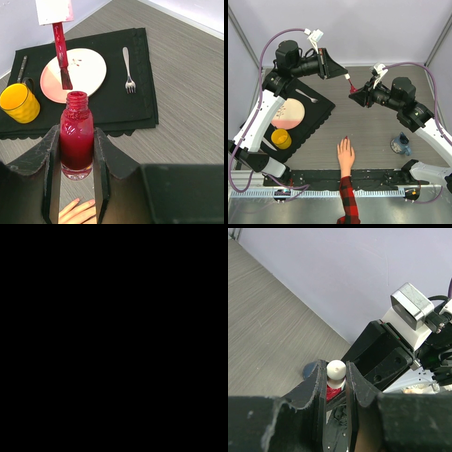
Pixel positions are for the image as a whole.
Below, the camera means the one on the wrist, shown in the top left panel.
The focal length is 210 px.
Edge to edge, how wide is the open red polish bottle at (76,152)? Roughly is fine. 2 cm
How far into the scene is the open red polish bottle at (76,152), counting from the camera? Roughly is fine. 12 cm
